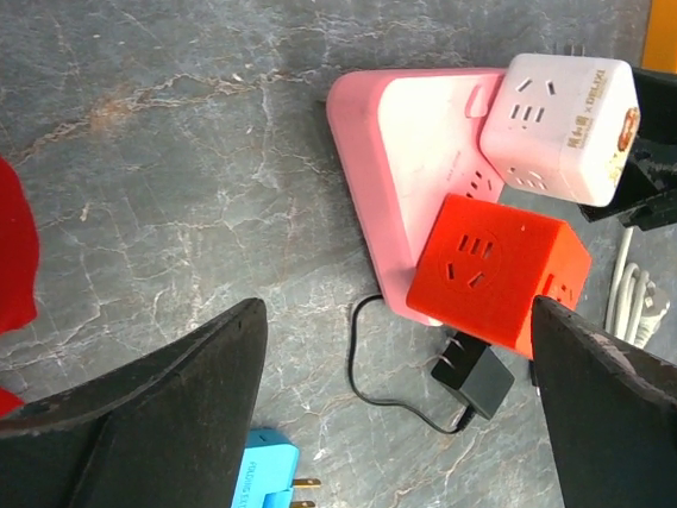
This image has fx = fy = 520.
<question>If the left and right halves of the photo were swapped, would the red cube socket end up in the left half?
1) yes
2) no</question>
<answer>1</answer>
<question>With sorted(objs, key=lambda o: o.x), would the black plug @ column 470, row 371 appear after or before a detection at the image's centre column?
1) before
2) after</question>
<answer>2</answer>
<question>Suppose the arm on whichever side of the frame is closer handles the black plug @ column 470, row 371. Is that the left-side arm?
1) yes
2) no</question>
<answer>2</answer>
